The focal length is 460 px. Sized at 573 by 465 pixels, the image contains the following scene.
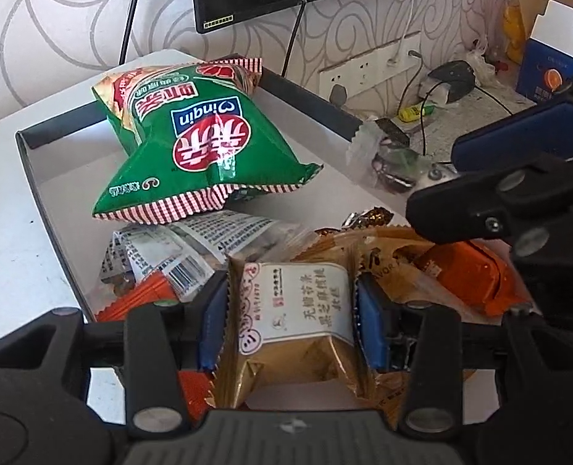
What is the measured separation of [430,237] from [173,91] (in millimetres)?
142

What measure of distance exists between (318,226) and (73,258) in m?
0.133

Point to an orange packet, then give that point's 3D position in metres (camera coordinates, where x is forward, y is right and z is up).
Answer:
[467, 276], at (0.176, 0.073, -0.019)

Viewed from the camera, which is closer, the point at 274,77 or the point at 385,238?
the point at 385,238

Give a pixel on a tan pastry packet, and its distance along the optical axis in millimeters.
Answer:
(291, 325), 130 millimeters

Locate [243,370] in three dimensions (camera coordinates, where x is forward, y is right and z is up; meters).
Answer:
(0.127, -0.012, -0.040)

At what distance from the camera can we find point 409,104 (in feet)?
3.547

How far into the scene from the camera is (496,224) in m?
0.103

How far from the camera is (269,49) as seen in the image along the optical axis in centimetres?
67.9

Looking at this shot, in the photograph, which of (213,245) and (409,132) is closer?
(213,245)

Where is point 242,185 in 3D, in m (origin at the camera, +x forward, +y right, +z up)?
(0.213, -0.020, 0.022)

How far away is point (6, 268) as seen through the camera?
0.734 feet

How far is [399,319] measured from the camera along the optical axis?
11.2 centimetres

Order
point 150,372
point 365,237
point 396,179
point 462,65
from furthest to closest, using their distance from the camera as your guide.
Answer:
point 462,65
point 365,237
point 396,179
point 150,372

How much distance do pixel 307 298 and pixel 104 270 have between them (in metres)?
0.109

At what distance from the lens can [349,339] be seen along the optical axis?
13.0 cm

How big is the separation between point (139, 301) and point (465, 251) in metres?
0.130

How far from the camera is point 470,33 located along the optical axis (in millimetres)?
1164

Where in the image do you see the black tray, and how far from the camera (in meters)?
(50, 171), 0.272 meters

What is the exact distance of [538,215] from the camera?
84mm
